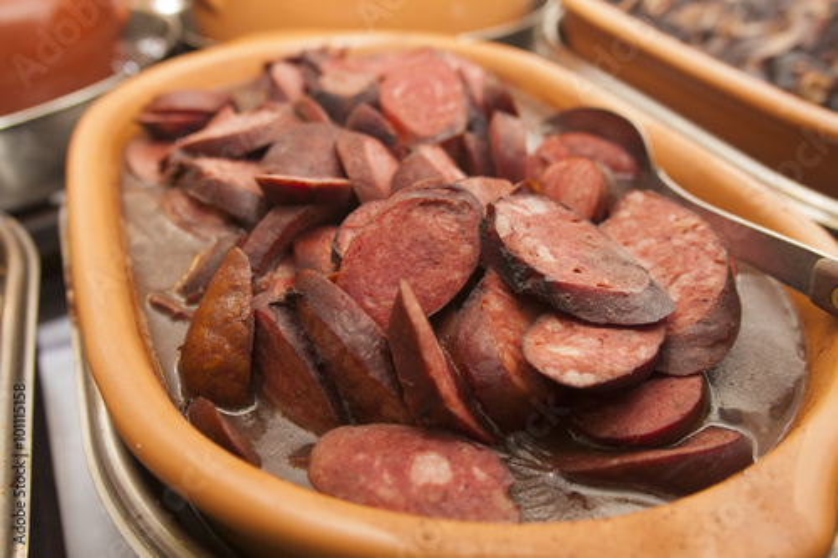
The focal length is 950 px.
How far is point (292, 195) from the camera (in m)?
0.319
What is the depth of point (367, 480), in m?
0.246
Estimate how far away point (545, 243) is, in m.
0.284
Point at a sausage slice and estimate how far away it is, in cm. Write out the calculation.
Position in the image: (413, 473)
Endpoints: (312, 454), (508, 491)
Span in the image = √((508 - 312)² + (491 - 454)²) = 199 px
True span ≈ 5.2 cm
Distance = focal length × true span / span in the image = 950 × 5.2 / 199 = 24.8 cm
